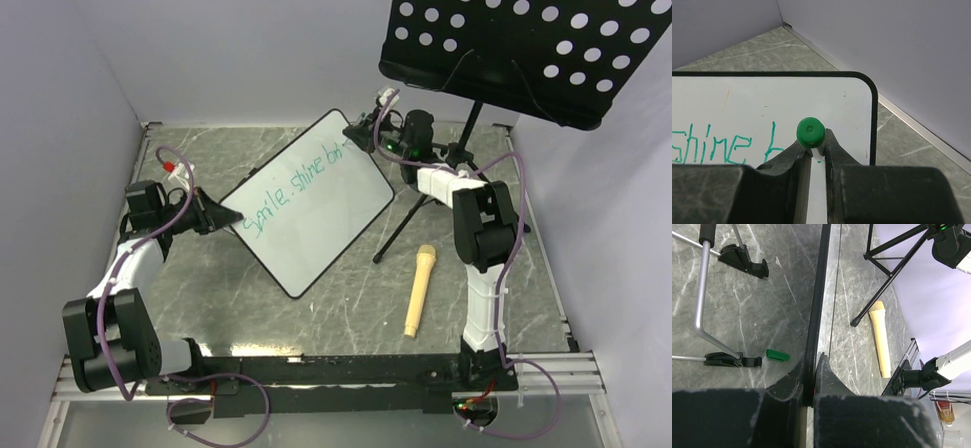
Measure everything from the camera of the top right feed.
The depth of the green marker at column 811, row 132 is 9.5 centimetres.
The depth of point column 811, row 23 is 55.1 centimetres.
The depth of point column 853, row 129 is 18.4 centimetres.
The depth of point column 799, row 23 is 61.2 centimetres.
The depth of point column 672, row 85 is 21.7 centimetres.
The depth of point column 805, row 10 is 53.7 centimetres.
